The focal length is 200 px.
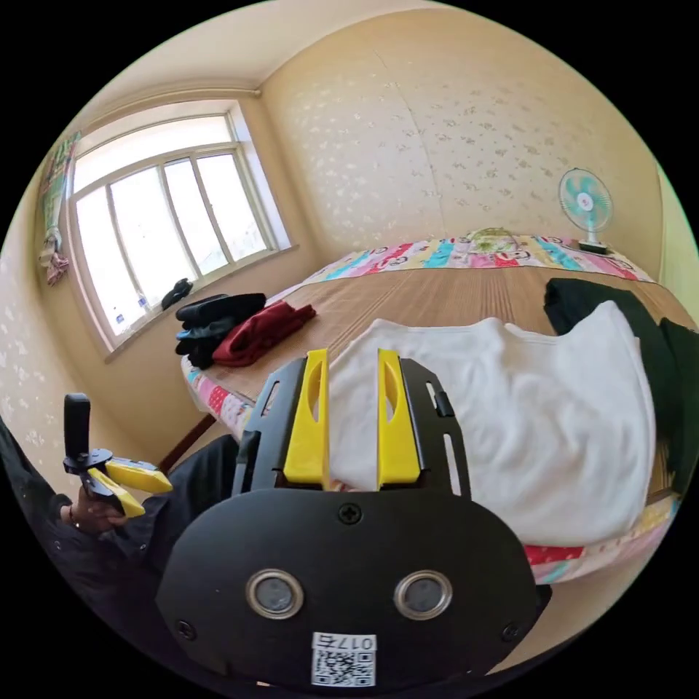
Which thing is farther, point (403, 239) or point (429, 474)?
point (403, 239)

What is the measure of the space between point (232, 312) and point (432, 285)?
0.742 metres

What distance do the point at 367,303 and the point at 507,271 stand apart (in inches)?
21.79

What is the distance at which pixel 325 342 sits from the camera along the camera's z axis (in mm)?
534

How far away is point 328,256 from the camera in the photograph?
1.990 meters

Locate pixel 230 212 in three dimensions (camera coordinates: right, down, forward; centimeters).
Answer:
(-111.9, -132.3, 141.1)

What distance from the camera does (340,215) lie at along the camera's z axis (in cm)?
161.5

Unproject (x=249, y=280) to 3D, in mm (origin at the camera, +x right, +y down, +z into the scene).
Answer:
(-895, -658, 1586)

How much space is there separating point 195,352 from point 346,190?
5.606 ft

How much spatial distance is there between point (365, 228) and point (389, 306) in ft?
4.489

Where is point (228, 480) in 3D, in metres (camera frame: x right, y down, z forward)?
(-0.276, 0.277, 0.361)

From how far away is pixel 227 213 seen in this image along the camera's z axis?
139.5 centimetres

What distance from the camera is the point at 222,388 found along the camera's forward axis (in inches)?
19.92

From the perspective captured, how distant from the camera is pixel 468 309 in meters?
0.473

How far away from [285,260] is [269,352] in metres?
1.552

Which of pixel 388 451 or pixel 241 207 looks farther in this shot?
pixel 241 207

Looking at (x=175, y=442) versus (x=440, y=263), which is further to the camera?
(x=175, y=442)

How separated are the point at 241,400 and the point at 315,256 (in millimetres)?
1947

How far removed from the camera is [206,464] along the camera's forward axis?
1.221 feet

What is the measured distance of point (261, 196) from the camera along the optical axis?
1.510 m

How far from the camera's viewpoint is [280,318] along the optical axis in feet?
2.015

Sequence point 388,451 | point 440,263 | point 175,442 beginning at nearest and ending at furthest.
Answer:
point 388,451 → point 440,263 → point 175,442

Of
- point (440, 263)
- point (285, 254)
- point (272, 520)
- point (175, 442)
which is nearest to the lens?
point (272, 520)
